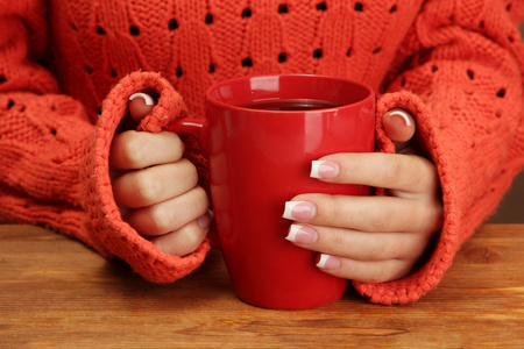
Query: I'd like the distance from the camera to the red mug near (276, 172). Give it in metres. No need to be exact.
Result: 0.43
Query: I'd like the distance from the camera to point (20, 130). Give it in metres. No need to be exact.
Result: 0.61
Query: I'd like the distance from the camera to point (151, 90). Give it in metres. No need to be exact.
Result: 0.47
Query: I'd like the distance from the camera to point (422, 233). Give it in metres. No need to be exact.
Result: 0.47
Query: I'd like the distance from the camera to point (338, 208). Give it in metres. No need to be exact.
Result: 0.43
